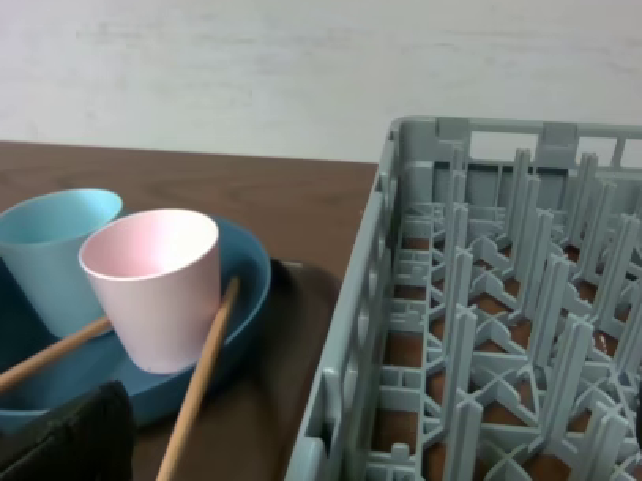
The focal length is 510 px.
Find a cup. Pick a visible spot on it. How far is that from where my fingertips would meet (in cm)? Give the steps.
Where the fingertips would meet: pixel (372, 423), depth ≈ 9.5 cm
Cup: pixel (152, 254), depth ≈ 32.8 cm
Ahead = object depth - fingertip depth = 32.8 - 9.5 = 23.3 cm
Right of the fingertips ≈ -14.2 cm
Down from the fingertips ≈ -2.3 cm
Total distance = √(ahead² + right² + down²) = √(23.3² + (-14.2)² + (-2.3)²) = 27.4 cm
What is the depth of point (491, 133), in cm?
46.4
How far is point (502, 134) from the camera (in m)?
0.488
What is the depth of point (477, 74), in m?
0.559
